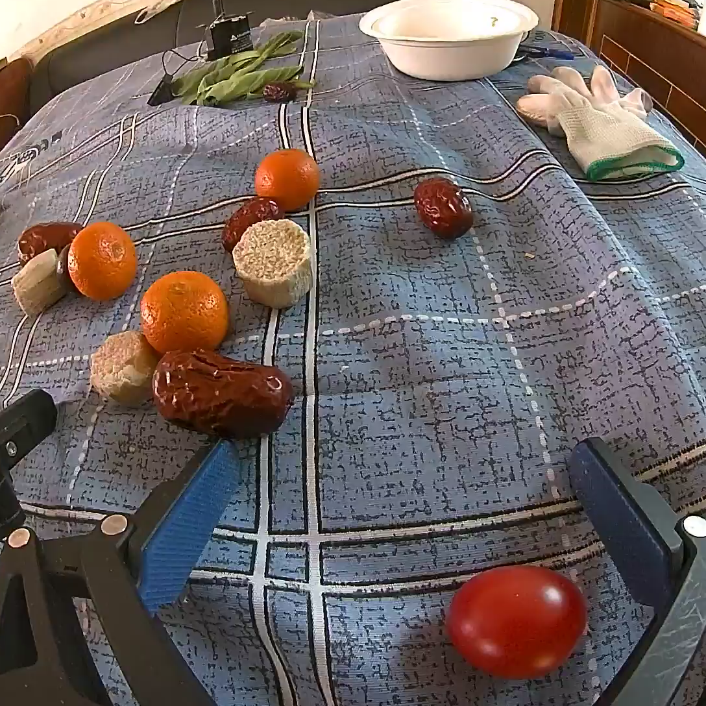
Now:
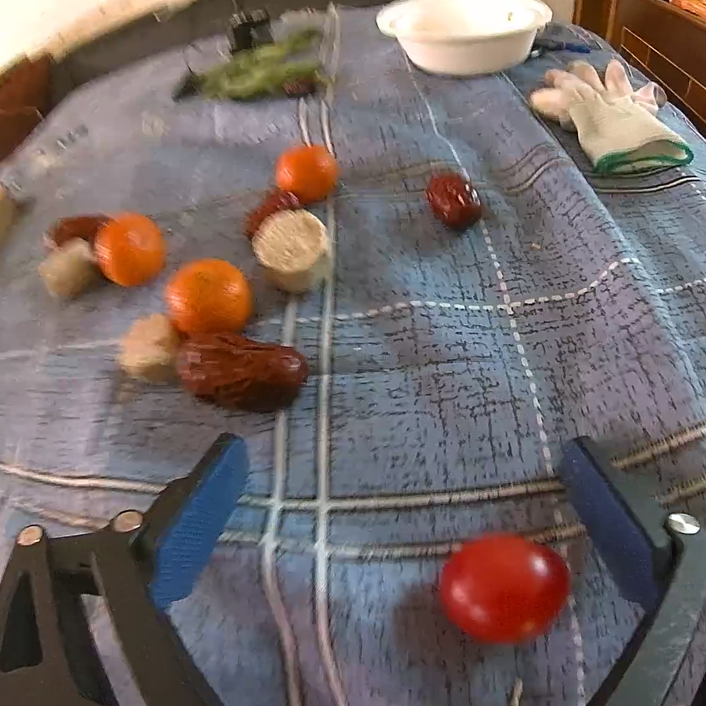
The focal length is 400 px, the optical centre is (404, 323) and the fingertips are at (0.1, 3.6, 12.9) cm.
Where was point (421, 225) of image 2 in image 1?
[409, 234]
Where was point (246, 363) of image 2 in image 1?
[225, 384]
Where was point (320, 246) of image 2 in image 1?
[303, 256]
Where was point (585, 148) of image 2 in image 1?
[574, 154]
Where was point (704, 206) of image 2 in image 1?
[696, 212]
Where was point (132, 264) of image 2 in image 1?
[104, 276]
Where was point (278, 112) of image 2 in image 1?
[257, 117]
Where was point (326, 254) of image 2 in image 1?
[309, 265]
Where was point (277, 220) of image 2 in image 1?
[257, 229]
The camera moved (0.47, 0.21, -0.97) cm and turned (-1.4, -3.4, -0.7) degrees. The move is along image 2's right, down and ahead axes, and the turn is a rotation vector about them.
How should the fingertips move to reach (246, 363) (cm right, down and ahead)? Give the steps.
Match in image 1: (225, 384)
Lens distortion: too large to triangulate
Depth by eye ≈ 11.9 cm
Right of the camera ≈ -5.0 cm
Down from the camera ≈ 1.2 cm
Offset = (right, down, depth) - fingertips = (-5.0, 1.2, 11.9) - (0.1, 3.6, 12.9) = (-5.1, -2.4, -1.0) cm
Between the fingers? no
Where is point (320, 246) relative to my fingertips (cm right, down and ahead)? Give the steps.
Match in image 1: (303, 256)
Lens distortion: small
Without the rotation = (303, 256) rotated by (1.4, 3.4, 0.7) degrees = (328, 246)
Parallax in x = 328 - 320 = 8 px, too small to triangulate
Depth by eye ≈ 14.6 cm
Right of the camera = (x - centre x) * depth / focal length = (320 - 404) * 14.6 / 400 = -3.1 cm
Down from the camera = (y - centre y) * depth / focal length = (246 - 323) * 14.6 / 400 = -2.8 cm
Offset = (right, down, depth) - fingertips = (-3.1, -2.8, 14.6) - (0.1, 3.6, 12.9) = (-3.2, -6.4, 1.7) cm
Between the fingers? no
